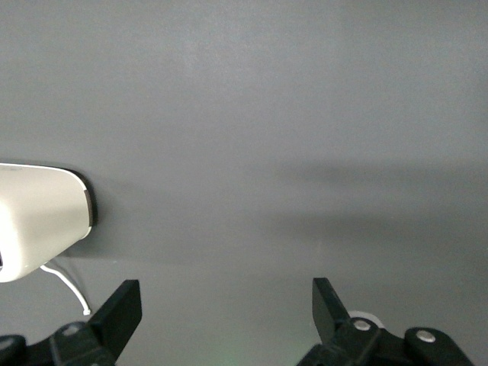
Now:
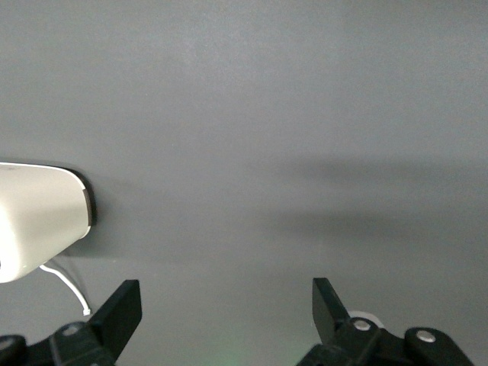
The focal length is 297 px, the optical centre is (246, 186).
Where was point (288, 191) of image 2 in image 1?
[288, 192]
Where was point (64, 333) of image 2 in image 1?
on the gripper
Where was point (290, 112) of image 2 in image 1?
[290, 114]
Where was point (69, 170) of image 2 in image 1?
[71, 171]
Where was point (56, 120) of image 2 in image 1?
[58, 122]
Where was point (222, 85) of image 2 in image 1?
[222, 87]
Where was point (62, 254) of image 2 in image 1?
[63, 254]
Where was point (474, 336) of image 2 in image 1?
[472, 336]
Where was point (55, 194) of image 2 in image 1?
[56, 194]
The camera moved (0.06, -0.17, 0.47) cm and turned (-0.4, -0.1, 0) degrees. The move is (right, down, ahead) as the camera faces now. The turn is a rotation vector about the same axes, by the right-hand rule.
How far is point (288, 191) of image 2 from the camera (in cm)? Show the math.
In image 1: (288, 192)
Lens distortion: small
Without the rotation = (288, 192) rotated by (0.4, 0.1, 0) degrees = (289, 190)
Disparity in x = 289 − 288 = 1 px, too small to triangulate
Depth ≈ 47.4 cm
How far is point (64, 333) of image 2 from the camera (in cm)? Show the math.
In image 1: it moves with the camera, so can't triangulate
Depth ≈ 10.4 cm
